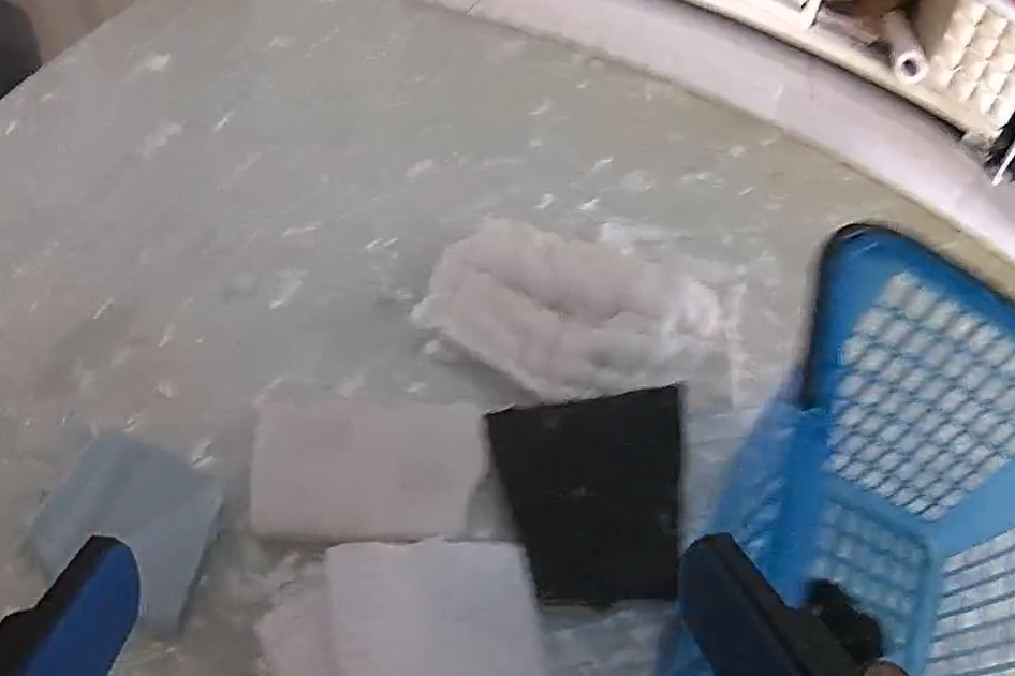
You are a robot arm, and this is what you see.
[request] What size is the white cloth at (576, 320) along its longest edge?
1. 12.0 cm
2. 26.4 cm
[reply] 1.
